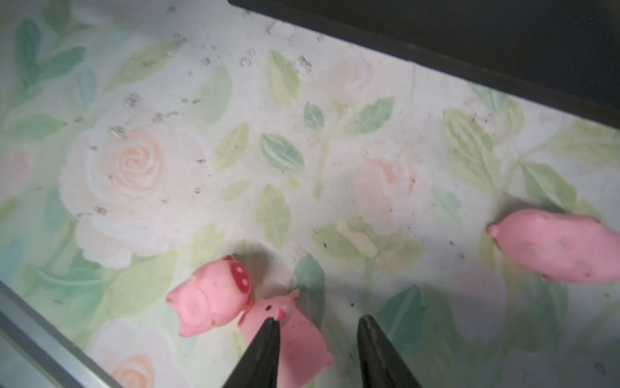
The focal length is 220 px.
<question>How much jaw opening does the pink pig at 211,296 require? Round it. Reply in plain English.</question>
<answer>Somewhere near 4 cm.</answer>
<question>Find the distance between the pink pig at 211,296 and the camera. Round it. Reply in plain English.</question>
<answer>About 11 cm.</answer>
